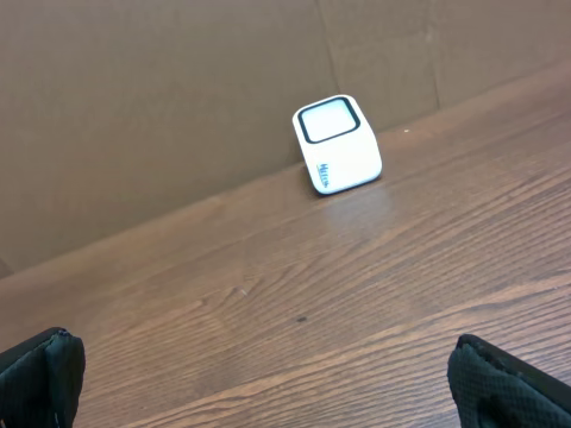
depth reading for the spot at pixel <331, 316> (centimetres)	33
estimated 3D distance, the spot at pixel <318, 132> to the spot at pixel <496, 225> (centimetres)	24
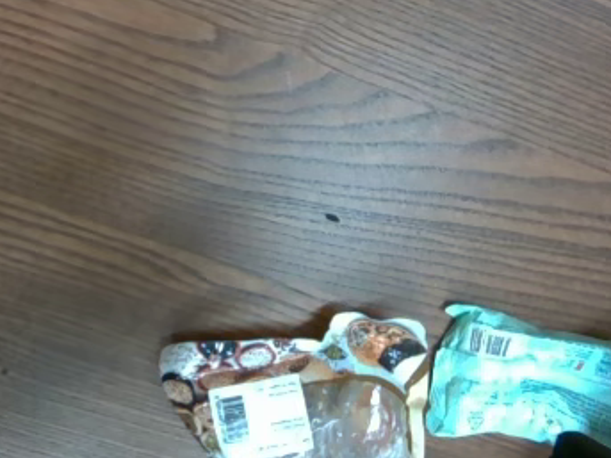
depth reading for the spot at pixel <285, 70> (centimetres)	33
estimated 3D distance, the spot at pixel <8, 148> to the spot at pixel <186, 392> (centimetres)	16
